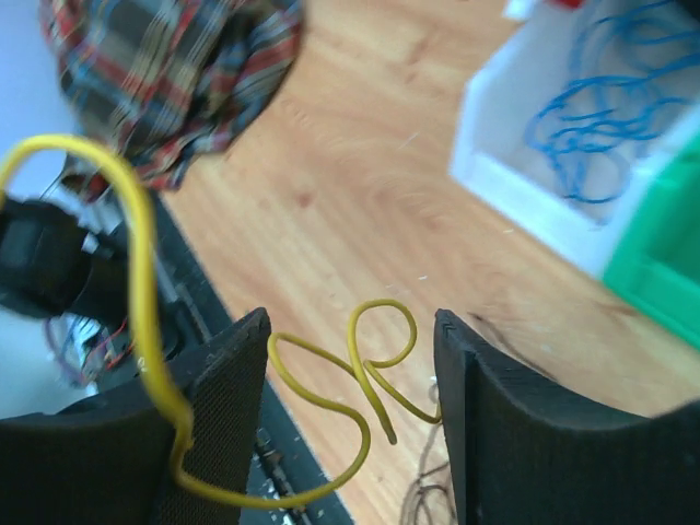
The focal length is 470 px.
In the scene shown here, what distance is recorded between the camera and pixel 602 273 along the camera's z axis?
24.0 centimetres

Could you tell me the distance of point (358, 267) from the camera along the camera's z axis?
0.365 m

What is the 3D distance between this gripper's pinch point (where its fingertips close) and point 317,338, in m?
0.215

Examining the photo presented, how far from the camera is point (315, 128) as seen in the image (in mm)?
449

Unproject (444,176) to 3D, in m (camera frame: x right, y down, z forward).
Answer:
(0.072, -0.065, 0.355)

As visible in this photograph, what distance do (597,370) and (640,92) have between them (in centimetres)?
18.0

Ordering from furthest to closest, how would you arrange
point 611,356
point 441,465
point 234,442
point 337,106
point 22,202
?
point 337,106 > point 22,202 > point 441,465 > point 611,356 > point 234,442

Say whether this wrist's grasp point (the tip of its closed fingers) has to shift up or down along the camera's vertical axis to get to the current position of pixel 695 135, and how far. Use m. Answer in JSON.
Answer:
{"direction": "up", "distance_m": 0.075}

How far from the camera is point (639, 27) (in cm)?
30.3

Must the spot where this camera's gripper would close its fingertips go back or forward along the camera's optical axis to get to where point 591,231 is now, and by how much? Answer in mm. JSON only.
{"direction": "forward", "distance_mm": 90}

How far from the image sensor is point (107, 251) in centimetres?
49.5

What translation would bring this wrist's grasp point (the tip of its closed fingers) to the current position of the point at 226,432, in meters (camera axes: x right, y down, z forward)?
(-0.028, 0.019, -0.045)

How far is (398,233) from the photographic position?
1.172 ft

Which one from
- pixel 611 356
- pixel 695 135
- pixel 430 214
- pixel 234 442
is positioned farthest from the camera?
pixel 430 214

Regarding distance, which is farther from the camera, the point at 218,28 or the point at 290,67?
the point at 290,67

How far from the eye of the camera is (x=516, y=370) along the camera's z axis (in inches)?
3.70

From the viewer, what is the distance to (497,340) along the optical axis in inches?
11.39

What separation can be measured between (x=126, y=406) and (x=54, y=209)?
389mm

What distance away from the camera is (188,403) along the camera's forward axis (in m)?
0.083

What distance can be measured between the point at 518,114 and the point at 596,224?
10.2 centimetres

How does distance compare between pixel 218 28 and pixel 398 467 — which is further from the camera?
pixel 218 28

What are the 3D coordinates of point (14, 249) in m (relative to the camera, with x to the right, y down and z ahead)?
(-0.253, -0.010, 0.364)

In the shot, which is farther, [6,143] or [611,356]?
[6,143]

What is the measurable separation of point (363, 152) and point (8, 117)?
0.490 m

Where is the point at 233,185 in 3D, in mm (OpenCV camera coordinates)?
(-117, -78, 480)

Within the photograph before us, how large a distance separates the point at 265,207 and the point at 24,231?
0.618ft

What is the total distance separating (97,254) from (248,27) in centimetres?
27.2
